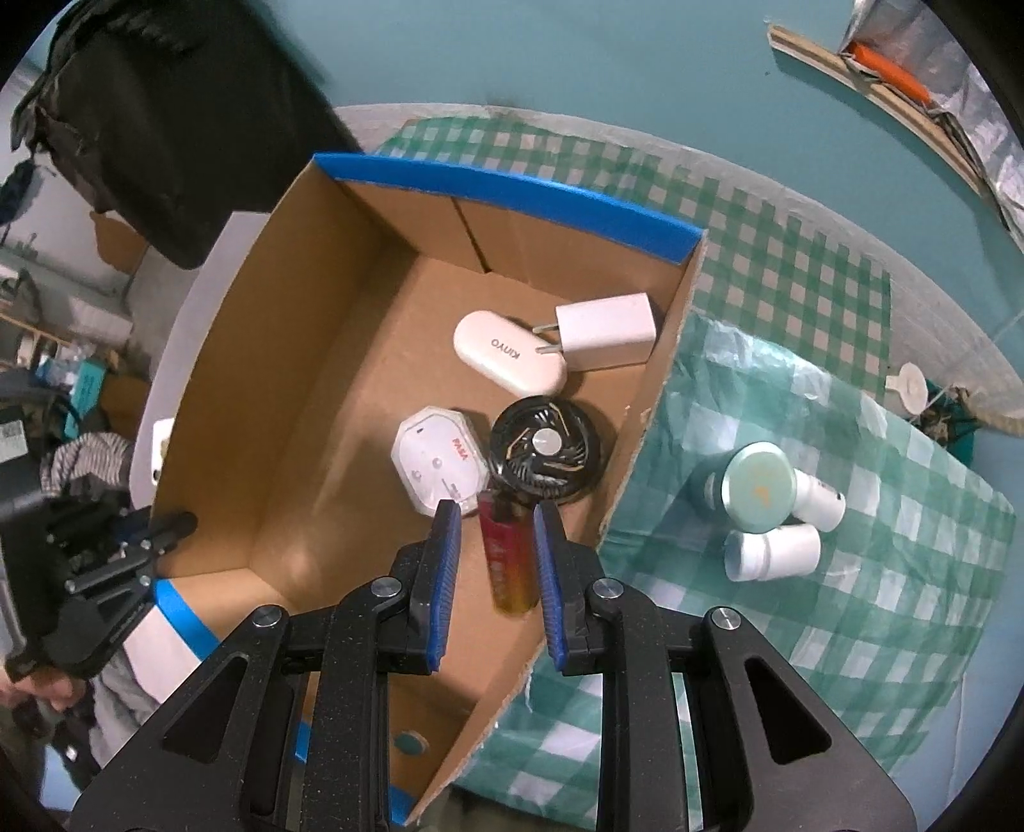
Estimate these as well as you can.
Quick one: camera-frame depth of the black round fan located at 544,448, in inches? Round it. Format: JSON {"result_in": 8}
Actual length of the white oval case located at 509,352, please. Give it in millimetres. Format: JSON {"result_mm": 75}
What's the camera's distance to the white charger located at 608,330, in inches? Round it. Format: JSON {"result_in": 8}
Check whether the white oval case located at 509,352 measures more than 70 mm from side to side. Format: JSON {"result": false}
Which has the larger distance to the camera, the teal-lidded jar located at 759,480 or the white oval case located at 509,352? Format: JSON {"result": "white oval case"}
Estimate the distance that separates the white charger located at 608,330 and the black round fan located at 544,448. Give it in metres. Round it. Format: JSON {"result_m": 0.07}
